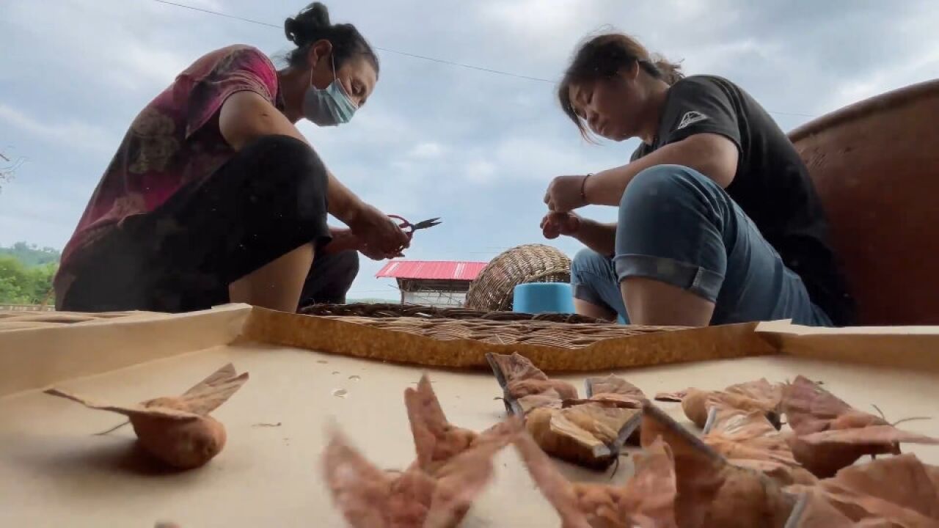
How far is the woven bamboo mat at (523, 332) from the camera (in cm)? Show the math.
Opposite edges: (319, 318), (644, 334)
True size ≈ 21.7 cm
Apparent size = √((644 - 319)² + (334 - 318)²) = 325 px
Focal length ≈ 570 px
Distance = focal length × true size / apparent size = 570 × 21.7 / 325 = 38.1 cm
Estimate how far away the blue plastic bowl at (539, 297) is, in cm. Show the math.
Opposite edges: (512, 297), (573, 297)
True size ≈ 13.0 cm
Apparent size = 573 - 512 = 61 px
Distance = focal length × true size / apparent size = 570 × 13.0 / 61 = 121.5 cm
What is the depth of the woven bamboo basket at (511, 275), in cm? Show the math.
Opposite edges: (465, 304), (566, 255)
True size ≈ 31.1 cm
Apparent size = √((566 - 465)² + (304 - 255)²) = 112 px
Distance = focal length × true size / apparent size = 570 × 31.1 / 112 = 158.3 cm
